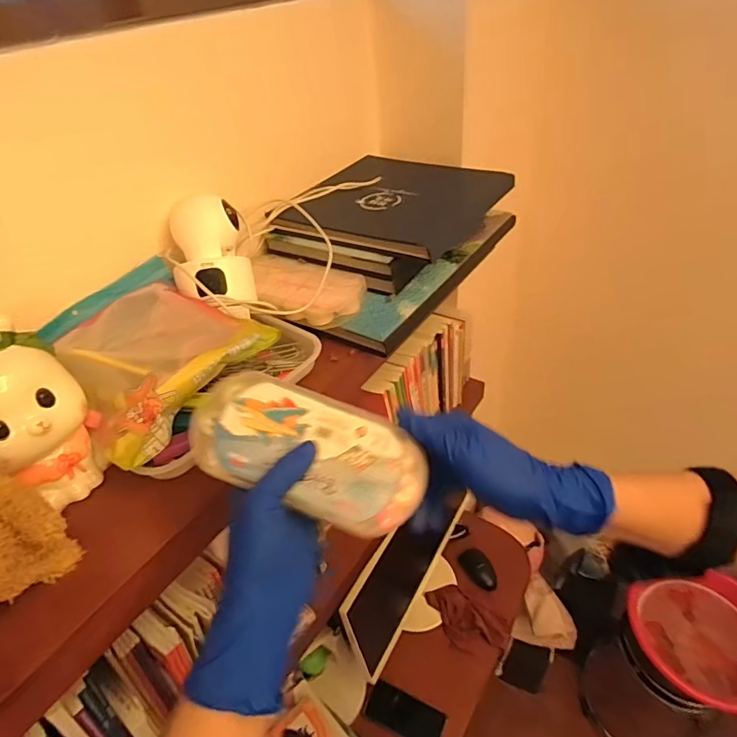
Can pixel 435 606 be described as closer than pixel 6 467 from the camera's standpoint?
No

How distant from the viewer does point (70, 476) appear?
0.42 m

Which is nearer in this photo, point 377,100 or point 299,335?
point 299,335

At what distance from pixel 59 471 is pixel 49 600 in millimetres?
101

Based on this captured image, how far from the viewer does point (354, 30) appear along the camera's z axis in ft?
2.24

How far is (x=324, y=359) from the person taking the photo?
54.0 centimetres

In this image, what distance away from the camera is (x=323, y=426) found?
13.63 inches

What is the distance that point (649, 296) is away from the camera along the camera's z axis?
130.3cm

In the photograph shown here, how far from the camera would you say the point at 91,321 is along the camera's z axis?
18.24 inches

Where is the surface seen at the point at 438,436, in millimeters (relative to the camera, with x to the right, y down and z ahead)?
(48, 48, 330)

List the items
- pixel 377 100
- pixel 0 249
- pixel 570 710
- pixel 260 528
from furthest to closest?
pixel 570 710 > pixel 377 100 > pixel 0 249 > pixel 260 528

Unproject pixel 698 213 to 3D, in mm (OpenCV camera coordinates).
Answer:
(771, -361, 1108)

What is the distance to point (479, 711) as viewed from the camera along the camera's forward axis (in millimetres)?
1537

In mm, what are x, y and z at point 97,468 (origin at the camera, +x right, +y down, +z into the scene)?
(-250, 92, 437)

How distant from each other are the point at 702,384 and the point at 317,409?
1.32 m

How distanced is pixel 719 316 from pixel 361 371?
103.5cm

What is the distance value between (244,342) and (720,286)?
117.4cm

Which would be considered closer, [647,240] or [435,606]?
[435,606]

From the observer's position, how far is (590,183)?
132.2 centimetres

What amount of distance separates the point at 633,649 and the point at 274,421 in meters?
1.31

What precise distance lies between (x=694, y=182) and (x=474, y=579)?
3.502 feet

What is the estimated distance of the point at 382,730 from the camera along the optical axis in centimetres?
94.4

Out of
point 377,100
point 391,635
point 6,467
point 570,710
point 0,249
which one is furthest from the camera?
point 570,710
